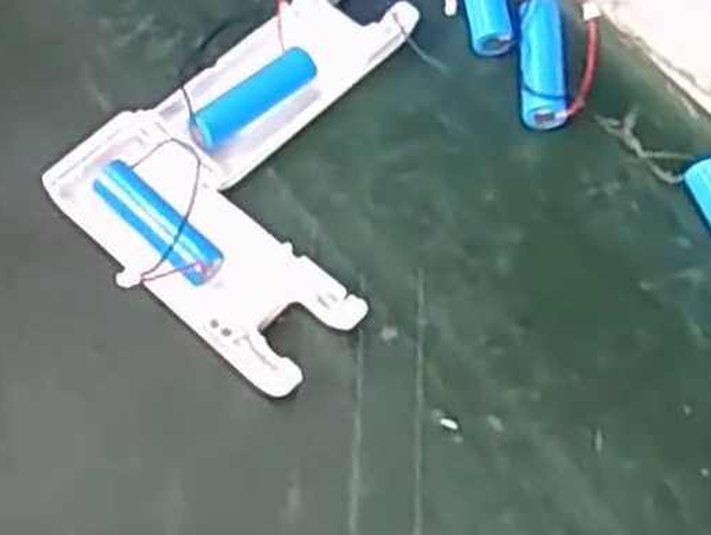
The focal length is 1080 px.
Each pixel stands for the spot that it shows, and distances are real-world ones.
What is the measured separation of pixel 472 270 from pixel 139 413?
0.114 m

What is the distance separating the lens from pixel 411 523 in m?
0.317

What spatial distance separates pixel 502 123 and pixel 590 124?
3.0cm

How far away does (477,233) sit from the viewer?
365 millimetres

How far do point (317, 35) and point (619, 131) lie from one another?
4.26 inches

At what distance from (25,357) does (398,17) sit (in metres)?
0.177

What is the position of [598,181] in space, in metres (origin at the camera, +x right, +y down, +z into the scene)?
(0.080, -0.030, 0.381)

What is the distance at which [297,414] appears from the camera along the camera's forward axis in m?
0.328

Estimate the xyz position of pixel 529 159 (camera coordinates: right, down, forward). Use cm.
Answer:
(5.8, -3.7, 38.2)

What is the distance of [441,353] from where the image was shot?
345 millimetres

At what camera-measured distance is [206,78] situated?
37.2 centimetres

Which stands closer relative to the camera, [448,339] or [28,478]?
[28,478]

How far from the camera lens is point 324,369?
335mm

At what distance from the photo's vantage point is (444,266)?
358mm

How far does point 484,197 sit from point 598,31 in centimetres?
7.8

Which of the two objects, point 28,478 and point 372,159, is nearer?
point 28,478

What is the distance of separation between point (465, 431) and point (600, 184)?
0.102 meters

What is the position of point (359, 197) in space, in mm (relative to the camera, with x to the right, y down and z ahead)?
(1, -24, 367)

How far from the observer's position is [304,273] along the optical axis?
1.120 ft

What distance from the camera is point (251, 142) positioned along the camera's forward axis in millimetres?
366
